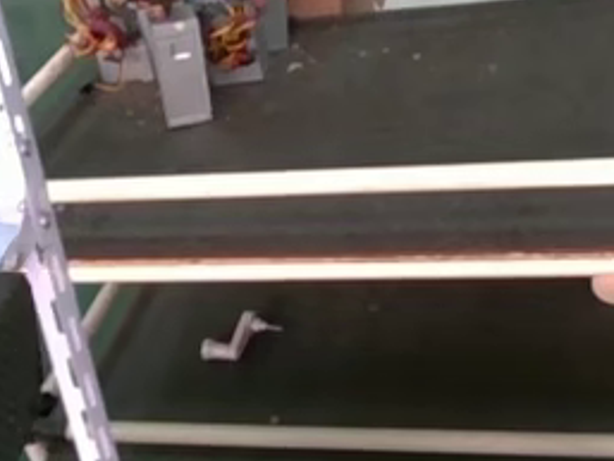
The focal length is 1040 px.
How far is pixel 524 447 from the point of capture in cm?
138.1

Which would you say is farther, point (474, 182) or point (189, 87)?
point (189, 87)

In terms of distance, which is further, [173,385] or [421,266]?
[173,385]

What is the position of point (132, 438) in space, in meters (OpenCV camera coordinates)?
(-0.245, 0.293, 1.458)

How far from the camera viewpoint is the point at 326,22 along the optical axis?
1.702 meters

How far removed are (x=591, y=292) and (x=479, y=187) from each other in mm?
610

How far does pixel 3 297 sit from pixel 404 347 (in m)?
1.456

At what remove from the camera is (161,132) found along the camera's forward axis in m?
1.421

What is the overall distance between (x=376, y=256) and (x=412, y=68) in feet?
1.371

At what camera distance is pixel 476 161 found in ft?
4.014

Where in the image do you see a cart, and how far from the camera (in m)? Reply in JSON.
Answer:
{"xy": [440, 177], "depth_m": 1.117}

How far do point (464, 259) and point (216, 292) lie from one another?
26.95 inches

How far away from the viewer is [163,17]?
1.471 meters

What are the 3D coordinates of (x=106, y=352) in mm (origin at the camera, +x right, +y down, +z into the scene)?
(-315, 192, 1629)

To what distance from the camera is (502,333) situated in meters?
1.578

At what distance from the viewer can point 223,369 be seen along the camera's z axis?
5.159ft

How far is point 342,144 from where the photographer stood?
4.275 ft
